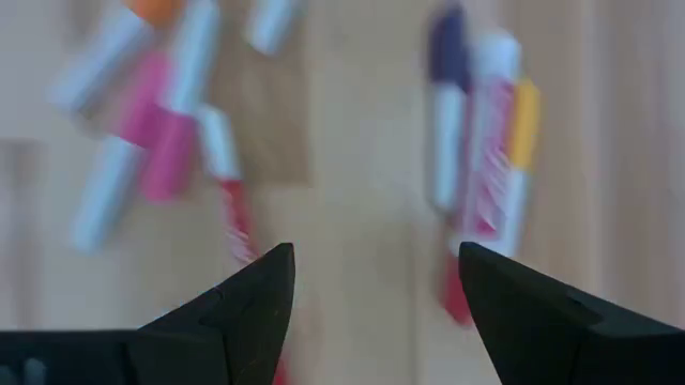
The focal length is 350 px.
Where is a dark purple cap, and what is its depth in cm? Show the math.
Position in the image: (447, 33)
Edges: (430, 49), (467, 46)
Span in the image = √((467 − 430)² + (49 − 46)²) = 37 px
Physical span ≈ 1.6 cm
Depth = focal length × physical span ÷ span in the image = 350 × 1.6 ÷ 37 = 15.1 cm
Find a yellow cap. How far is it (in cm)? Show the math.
Position in the image: (527, 118)
Edges: (519, 168), (531, 82)
Span in the image = √((531 − 519)² + (168 − 82)²) = 87 px
Physical span ≈ 3.8 cm
Depth = focal length × physical span ÷ span in the image = 350 × 3.8 ÷ 87 = 15.3 cm
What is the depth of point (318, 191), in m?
0.15
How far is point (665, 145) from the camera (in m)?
0.16
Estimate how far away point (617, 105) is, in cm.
15.8
